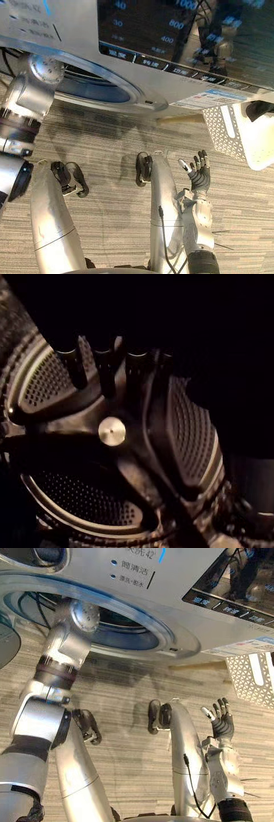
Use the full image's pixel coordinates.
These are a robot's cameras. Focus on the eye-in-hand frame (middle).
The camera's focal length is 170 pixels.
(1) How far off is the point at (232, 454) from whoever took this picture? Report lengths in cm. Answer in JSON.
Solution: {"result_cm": 12.6}
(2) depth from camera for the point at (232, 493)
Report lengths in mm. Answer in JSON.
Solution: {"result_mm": 158}
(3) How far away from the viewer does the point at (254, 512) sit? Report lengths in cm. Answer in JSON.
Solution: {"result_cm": 14.9}
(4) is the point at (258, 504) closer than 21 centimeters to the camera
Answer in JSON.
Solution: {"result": true}
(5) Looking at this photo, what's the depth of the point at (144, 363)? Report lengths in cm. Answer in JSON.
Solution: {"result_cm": 11.4}
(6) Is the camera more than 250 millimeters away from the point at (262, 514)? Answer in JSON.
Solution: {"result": false}
